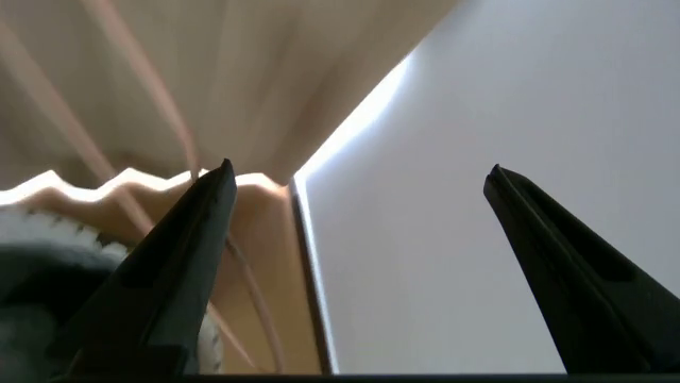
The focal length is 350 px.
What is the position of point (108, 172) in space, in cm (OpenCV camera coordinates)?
(-59.2, -4.6, 88.3)

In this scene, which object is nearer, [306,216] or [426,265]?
[426,265]

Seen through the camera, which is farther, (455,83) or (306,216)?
(306,216)

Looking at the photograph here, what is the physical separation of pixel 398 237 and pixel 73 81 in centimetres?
68.6

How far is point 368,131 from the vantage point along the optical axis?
813 mm

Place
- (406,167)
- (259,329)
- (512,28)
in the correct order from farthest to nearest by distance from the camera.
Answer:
(259,329), (406,167), (512,28)

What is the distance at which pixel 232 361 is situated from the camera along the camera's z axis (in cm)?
92.2

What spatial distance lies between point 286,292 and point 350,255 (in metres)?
0.277

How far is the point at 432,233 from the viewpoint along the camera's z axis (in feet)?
2.272

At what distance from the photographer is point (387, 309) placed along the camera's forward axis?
0.804 m

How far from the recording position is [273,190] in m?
1.133

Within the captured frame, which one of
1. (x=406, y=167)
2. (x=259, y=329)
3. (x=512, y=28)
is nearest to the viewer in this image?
(x=512, y=28)

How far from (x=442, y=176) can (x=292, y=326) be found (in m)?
0.657

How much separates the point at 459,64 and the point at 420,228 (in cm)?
32.4

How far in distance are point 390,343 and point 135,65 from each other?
2.552 ft

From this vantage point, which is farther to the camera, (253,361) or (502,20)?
(253,361)

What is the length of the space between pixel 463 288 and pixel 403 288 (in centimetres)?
15.7

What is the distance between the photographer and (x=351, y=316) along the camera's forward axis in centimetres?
91.1

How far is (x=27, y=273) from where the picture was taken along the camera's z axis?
61.1cm

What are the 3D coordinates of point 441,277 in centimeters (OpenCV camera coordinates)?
(20.6, 17.1, 68.2)

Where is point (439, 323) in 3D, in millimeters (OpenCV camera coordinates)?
(205, 269, 692)

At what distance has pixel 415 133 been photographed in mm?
706

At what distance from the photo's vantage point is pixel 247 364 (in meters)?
0.929
